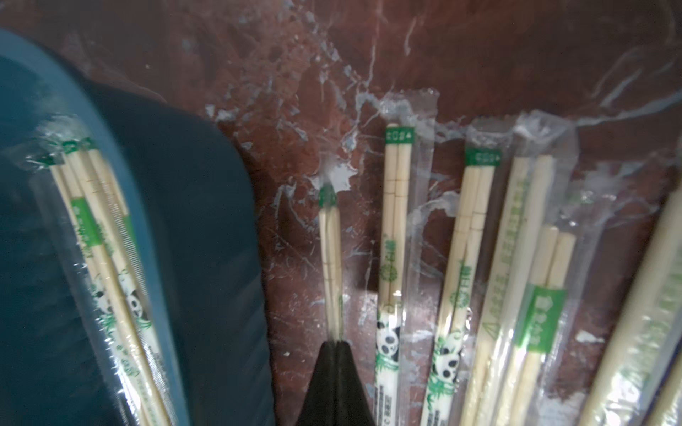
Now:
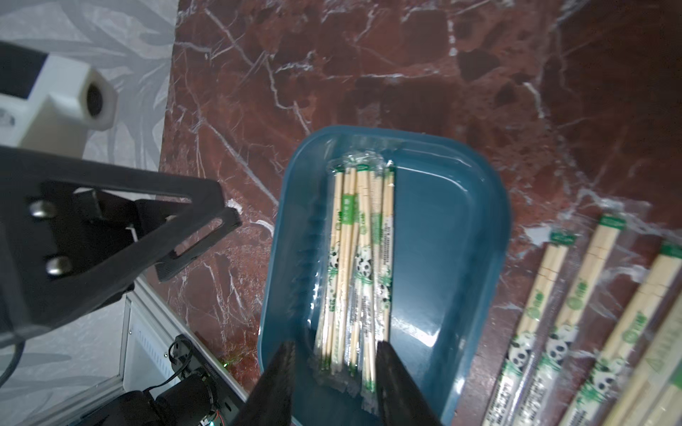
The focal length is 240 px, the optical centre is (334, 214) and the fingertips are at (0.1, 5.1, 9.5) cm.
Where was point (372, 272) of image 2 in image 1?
[145, 308]
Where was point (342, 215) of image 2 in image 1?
[82, 234]
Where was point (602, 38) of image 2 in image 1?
out of view
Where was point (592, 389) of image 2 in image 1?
[437, 381]
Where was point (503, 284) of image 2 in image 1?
[312, 269]
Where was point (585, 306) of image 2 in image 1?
[403, 271]
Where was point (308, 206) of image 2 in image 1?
[26, 234]
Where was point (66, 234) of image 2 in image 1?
out of view
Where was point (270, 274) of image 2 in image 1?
out of view
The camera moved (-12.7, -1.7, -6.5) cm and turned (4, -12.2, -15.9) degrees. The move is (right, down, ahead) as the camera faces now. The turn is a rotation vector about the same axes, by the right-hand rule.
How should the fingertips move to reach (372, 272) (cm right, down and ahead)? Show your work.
Same point in image 1: (145, 308)
Lens distortion: small
With the camera's turn undone = (145, 308) rotated by (-4, 12.2, 15.9) degrees = (196, 270)
Shift in x = 196 − 372 = -176 px
Pixels from centre = 196 − 334 = -138 px
Depth = (focal length × move right − pixels from centre × move ahead) ÷ shift = (240 × (-12.7) − (-138) × (-6.5)) ÷ (-176) = (-3048 − 897) ÷ (-176) = -3945 ÷ (-176) = 22.4 cm
Right of the camera ≈ 3.6 cm
Down from the camera ≈ 5.1 cm
Offset = (right, down, depth) − fingertips = (3.6, 5.1, 22.4) − (0.1, 5.1, 9.5) = (3.5, 0.0, 12.9) cm
Would the fingertips close on that exact spot? no
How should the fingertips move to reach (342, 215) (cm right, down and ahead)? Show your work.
Same point in image 1: (82, 234)
Lens distortion: small
With the camera's turn undone = (82, 234) rotated by (-4, 12.2, 15.9) degrees = (172, 194)
Shift in x = 172 − 342 = -170 px
Pixels from centre = 172 − 334 = -162 px
Depth = (focal length × move right − pixels from centre × move ahead) ÷ shift = (240 × (-12.7) − (-162) × (-6.5)) ÷ (-170) = (-3048 − 1053) ÷ (-170) = -4101 ÷ (-170) = 24.1 cm
Right of the camera = (x − centre x) × depth ÷ focal length = (342 − 334) × 24.1 ÷ 240 = 0.8 cm
Down from the camera = (y − centre y) × depth ÷ focal length = (215 − 214) × 24.1 ÷ 240 = 0.1 cm
Offset = (right, down, depth) − fingertips = (0.8, 0.1, 24.1) − (0.1, 5.1, 9.5) = (0.7, -5.0, 14.6) cm
Would the fingertips close on that exact spot? no
